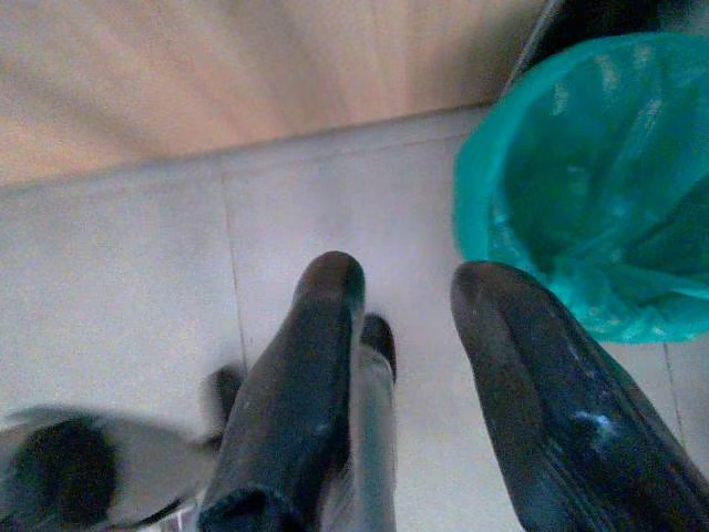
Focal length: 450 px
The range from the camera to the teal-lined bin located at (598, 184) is 460 mm.
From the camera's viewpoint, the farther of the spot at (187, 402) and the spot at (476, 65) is the spot at (187, 402).
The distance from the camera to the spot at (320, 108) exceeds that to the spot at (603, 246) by 85 mm.
